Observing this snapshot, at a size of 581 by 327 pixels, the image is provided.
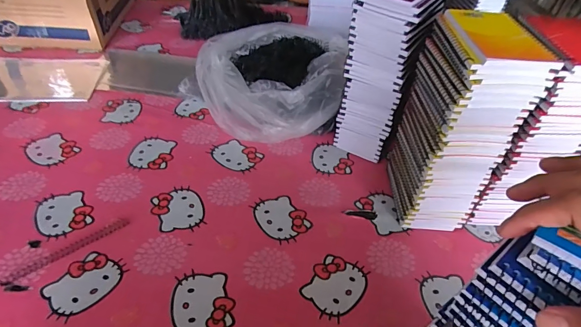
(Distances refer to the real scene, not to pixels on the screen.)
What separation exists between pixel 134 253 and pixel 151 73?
2.607 feet

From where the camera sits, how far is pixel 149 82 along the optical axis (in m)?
1.15

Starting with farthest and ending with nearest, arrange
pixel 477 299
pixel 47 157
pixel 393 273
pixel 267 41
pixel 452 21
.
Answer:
pixel 267 41
pixel 47 157
pixel 393 273
pixel 452 21
pixel 477 299

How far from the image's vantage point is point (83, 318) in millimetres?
430

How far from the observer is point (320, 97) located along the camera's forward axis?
641 millimetres

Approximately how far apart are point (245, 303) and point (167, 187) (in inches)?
9.41

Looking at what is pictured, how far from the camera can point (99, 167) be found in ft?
2.03

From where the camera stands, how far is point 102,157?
63.8 centimetres

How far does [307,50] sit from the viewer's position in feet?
2.48

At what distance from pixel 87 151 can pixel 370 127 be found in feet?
1.65

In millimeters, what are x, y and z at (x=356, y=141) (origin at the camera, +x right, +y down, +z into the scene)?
(121, -41, 664)

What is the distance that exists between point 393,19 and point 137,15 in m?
0.91

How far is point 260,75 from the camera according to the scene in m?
0.71

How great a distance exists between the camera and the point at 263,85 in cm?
67.2

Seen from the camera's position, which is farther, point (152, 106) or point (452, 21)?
point (152, 106)

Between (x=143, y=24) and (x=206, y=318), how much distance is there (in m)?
0.93

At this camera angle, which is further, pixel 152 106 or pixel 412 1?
pixel 152 106

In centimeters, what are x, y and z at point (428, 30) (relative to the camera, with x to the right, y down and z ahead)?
(19.2, -18.4, 50.6)

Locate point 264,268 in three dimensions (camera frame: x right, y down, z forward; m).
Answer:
(-0.035, 0.142, 0.493)

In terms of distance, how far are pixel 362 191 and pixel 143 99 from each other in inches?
19.60

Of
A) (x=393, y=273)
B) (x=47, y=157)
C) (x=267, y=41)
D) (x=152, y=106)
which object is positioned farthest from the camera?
(x=267, y=41)

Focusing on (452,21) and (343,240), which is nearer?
(452,21)

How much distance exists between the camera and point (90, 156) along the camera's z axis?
0.64 metres
